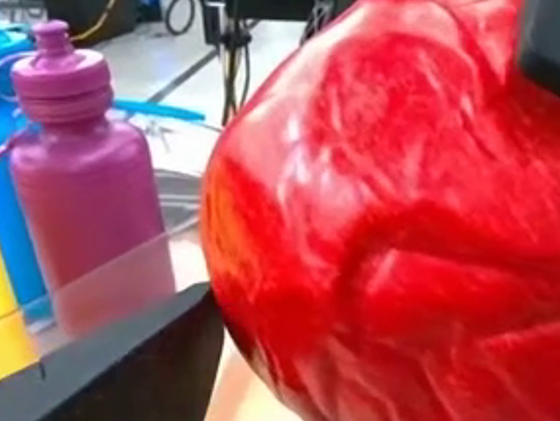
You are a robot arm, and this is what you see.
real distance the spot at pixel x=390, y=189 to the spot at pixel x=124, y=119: 12.8 inches
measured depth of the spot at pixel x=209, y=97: 135.6 inches
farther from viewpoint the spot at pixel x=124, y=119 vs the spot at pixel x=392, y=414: the spot at pixel x=124, y=119
